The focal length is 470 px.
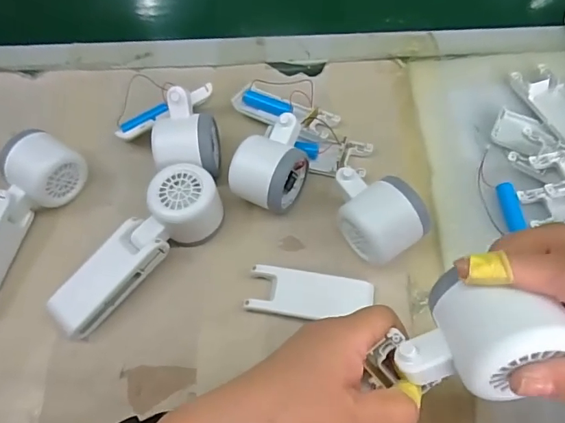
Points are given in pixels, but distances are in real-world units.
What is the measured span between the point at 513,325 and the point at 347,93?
1.048 ft

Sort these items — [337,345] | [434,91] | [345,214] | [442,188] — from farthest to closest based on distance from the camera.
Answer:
[434,91], [442,188], [345,214], [337,345]

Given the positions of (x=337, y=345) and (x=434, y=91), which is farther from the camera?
(x=434, y=91)

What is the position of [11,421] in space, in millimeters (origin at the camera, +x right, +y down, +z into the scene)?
(-208, 162, 360)

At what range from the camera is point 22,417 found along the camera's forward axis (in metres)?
0.361

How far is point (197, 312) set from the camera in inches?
15.44

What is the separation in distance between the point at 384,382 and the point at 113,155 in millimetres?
340

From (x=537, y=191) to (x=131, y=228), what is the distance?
349 mm

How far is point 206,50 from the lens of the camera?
519 millimetres

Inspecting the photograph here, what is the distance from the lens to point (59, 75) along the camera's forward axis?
1.630 ft

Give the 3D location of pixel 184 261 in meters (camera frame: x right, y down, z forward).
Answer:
(-0.087, 0.045, 0.416)

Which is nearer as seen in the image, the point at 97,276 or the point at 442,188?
the point at 97,276

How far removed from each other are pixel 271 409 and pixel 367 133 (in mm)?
305

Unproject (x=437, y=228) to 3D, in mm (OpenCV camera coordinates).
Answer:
(136, 15, 413)

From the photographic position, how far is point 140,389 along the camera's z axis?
36.6cm

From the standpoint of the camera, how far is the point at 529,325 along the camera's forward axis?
8.47 inches

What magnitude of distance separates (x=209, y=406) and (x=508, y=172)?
0.334 meters

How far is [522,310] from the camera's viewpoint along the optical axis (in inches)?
8.54

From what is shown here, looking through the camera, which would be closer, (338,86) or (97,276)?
(97,276)

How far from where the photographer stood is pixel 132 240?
1.276 ft

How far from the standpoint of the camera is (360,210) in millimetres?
369

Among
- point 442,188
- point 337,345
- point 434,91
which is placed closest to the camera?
point 337,345

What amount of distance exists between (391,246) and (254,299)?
0.119 metres
